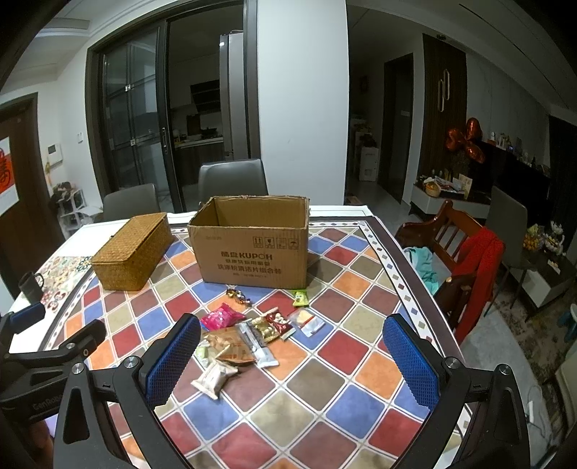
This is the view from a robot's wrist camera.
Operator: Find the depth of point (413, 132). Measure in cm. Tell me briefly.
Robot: The camera is separated from point (413, 132) by 215.3 cm.
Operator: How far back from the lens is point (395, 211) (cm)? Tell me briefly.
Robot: Point (395, 211) sits 256.1 cm from the camera.
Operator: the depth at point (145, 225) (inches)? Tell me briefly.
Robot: Point (145, 225) sits 21.4 in from the camera.
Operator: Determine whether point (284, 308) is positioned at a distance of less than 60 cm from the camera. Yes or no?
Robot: Yes
